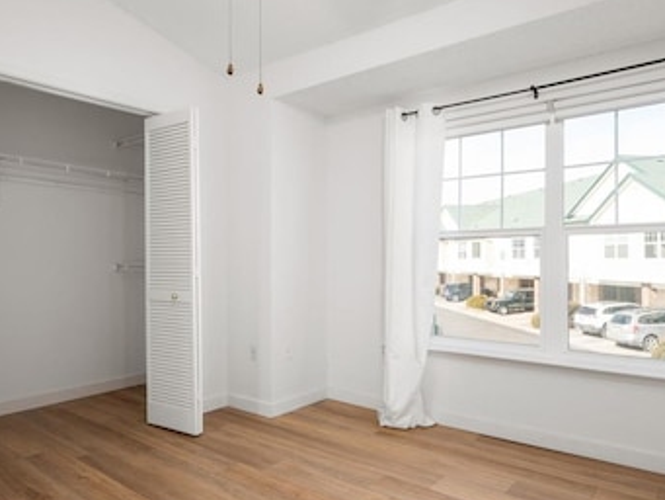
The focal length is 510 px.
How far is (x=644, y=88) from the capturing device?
294cm

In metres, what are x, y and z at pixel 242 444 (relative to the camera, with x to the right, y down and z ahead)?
(-0.58, 1.24, 3.20)

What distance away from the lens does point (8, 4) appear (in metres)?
2.82

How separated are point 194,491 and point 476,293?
7.42ft

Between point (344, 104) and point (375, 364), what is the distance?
2060 millimetres

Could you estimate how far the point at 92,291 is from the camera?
4400mm

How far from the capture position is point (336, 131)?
168 inches

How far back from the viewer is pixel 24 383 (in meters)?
3.89

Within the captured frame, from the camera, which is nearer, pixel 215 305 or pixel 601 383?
pixel 601 383

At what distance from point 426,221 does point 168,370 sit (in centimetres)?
205

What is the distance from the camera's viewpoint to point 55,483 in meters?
2.60

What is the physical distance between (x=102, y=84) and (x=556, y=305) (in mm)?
3249

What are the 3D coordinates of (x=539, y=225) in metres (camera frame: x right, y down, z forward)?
(1.33, -0.16, 3.37)

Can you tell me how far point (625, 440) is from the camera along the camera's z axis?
2959 millimetres

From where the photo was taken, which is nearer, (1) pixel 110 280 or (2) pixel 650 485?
(2) pixel 650 485

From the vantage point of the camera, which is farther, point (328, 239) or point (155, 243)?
point (328, 239)

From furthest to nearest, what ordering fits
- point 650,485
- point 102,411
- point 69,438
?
point 102,411 → point 69,438 → point 650,485

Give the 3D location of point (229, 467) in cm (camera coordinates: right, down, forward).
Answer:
(-59, 123, 284)

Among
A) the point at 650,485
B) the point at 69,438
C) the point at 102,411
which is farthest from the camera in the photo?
the point at 102,411

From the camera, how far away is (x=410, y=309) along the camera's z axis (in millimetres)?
3617

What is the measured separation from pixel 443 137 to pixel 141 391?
3336 millimetres

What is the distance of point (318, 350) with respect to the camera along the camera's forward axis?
13.9 feet

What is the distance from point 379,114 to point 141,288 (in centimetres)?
272
